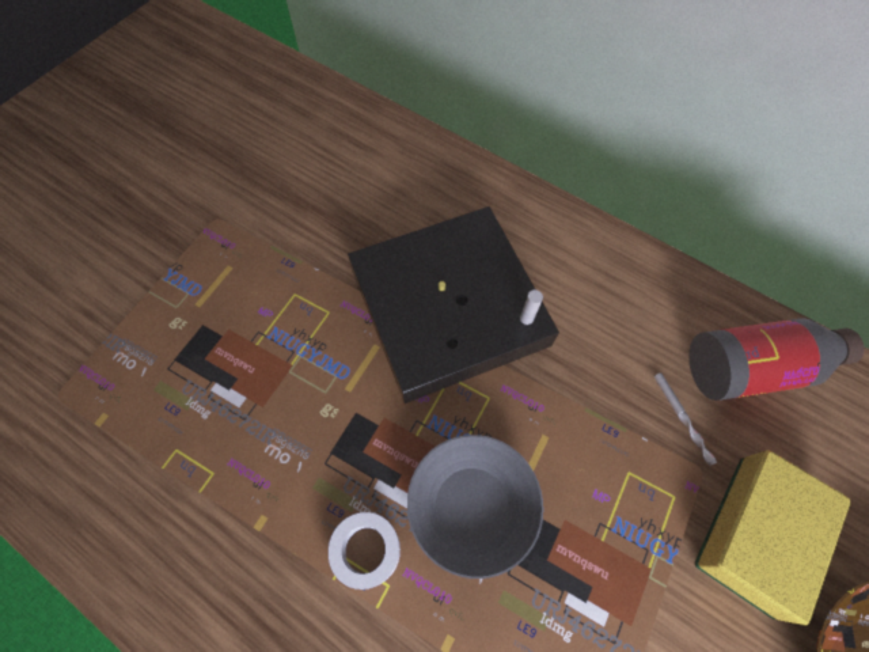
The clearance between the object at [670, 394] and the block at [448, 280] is 0.090 metres.
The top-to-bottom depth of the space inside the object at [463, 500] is 0.026 metres.
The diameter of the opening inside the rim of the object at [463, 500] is 0.097 metres.
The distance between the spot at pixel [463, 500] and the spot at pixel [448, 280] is 0.183 metres.
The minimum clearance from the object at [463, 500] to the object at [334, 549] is 0.015 metres.
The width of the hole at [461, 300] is 0.011 metres.
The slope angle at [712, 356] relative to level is 90°.
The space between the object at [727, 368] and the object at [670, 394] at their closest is 0.021 metres.
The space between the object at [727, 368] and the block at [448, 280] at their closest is 0.117 metres.
